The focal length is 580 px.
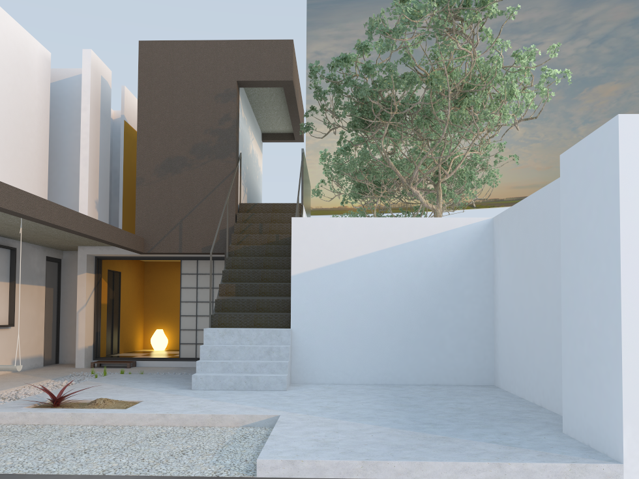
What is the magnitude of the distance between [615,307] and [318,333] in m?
4.46

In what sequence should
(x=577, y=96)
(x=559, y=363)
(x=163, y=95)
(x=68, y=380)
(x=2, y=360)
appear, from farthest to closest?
(x=577, y=96) > (x=163, y=95) > (x=2, y=360) > (x=68, y=380) > (x=559, y=363)

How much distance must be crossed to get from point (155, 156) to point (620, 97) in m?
15.7

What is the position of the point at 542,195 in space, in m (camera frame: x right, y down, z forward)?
(2.29, -0.44, 5.99)

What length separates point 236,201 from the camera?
10211 millimetres

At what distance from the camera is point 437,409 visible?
18.2 ft

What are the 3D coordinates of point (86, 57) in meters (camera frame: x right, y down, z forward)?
(-4.25, -3.31, 10.83)

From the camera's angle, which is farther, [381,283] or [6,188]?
[381,283]

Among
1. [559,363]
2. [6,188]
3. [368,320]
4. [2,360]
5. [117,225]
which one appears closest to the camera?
[559,363]

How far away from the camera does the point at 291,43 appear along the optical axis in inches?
411

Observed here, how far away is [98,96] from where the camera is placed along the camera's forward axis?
11102mm

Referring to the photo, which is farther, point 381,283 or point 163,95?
point 163,95

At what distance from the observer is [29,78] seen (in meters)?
10.2

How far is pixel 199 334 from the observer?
10599 millimetres

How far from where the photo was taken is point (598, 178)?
4.06 metres

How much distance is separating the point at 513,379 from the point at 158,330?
8711 mm

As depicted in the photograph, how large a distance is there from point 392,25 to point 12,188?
1942cm

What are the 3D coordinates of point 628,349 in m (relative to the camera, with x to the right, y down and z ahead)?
(1.97, 0.70, 3.63)

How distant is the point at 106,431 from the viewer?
4.96 metres

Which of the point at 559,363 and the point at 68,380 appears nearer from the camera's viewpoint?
the point at 559,363

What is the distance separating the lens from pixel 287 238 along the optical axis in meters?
9.52

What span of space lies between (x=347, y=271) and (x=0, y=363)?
5768mm

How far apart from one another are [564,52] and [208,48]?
47.7 ft
